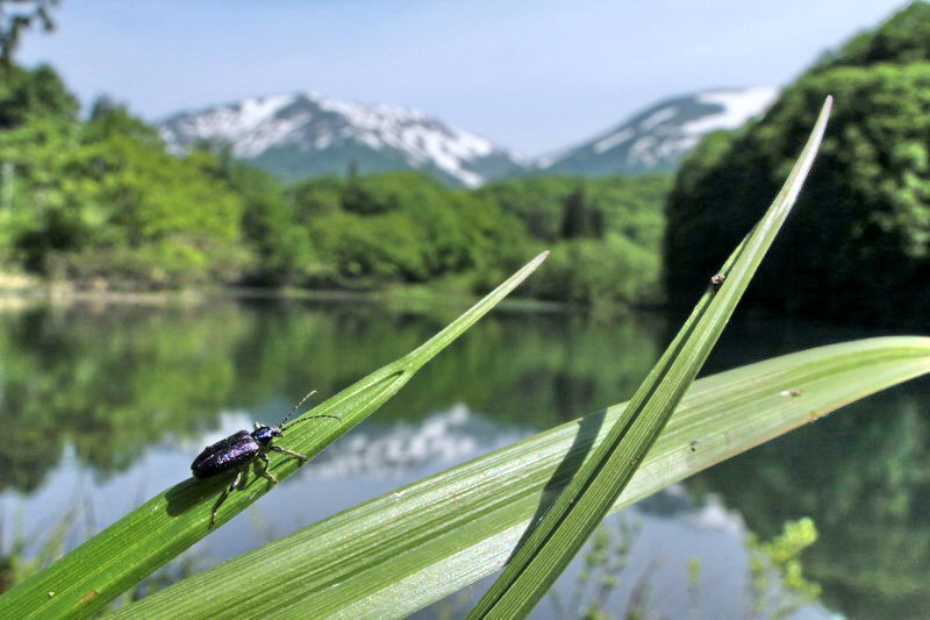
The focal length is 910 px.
### For this image, determine the depth of the green leaf at <639, 419>. Round it. Say it as you would aloud.
Eight centimetres.

